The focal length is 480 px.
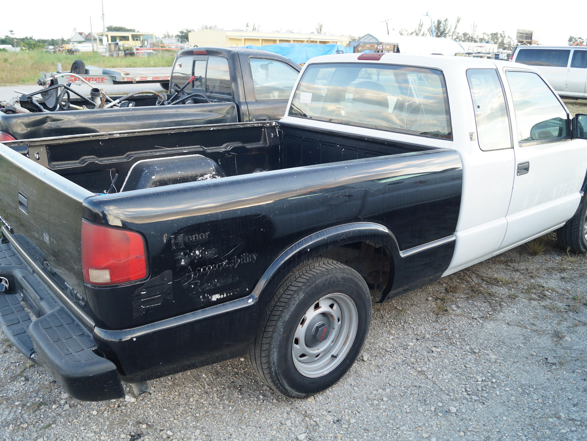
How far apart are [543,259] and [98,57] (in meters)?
34.0

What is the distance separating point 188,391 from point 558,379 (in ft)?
7.29

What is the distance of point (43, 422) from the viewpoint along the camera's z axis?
2.49 meters

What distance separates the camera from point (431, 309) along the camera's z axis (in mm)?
3729

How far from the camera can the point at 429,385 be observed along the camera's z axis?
2838 millimetres

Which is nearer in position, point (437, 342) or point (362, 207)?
point (362, 207)

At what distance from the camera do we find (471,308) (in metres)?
3.75

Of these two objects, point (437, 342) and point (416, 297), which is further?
point (416, 297)

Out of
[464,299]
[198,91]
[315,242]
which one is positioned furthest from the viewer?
[198,91]

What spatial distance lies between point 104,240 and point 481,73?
2.77 meters

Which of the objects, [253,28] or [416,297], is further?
[253,28]

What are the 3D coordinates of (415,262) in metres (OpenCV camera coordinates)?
(0.75, 0.26, 2.95)

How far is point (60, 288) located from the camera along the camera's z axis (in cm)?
233

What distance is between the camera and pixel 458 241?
3.14 metres

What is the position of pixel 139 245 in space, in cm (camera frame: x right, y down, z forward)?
(-61, 10, 190)

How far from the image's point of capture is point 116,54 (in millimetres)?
43422

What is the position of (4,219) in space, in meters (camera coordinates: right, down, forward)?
(-1.75, -0.01, 2.95)

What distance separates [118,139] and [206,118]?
198 centimetres

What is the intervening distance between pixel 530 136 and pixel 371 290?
168 centimetres

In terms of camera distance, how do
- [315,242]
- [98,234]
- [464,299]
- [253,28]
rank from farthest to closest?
1. [253,28]
2. [464,299]
3. [315,242]
4. [98,234]

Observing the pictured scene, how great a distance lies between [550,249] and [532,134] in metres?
1.75

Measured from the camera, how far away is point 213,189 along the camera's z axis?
2.08 metres

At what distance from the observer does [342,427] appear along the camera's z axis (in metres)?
2.50
